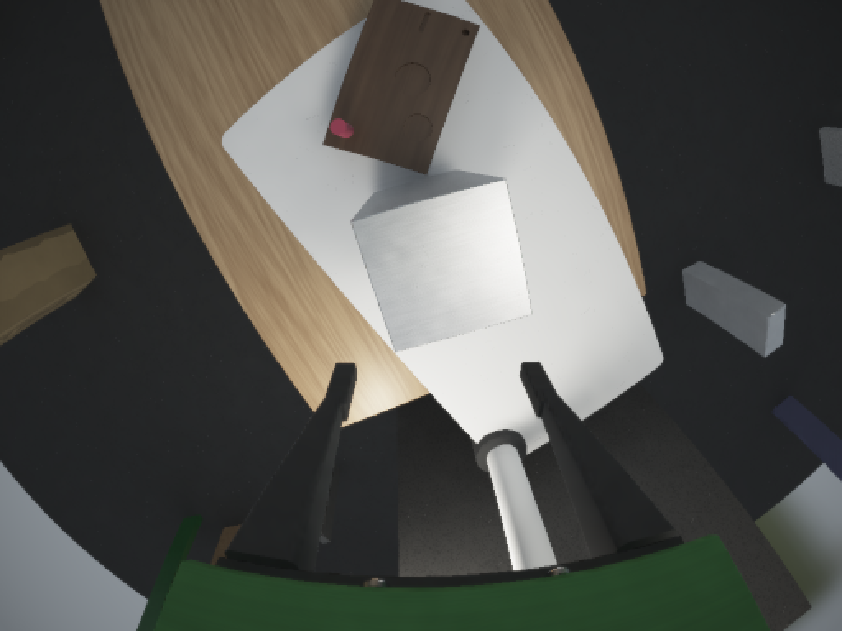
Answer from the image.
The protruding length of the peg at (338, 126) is 6 cm.
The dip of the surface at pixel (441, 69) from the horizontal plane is 0°.
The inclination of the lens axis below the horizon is 67°.
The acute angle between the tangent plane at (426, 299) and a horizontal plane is 0°.
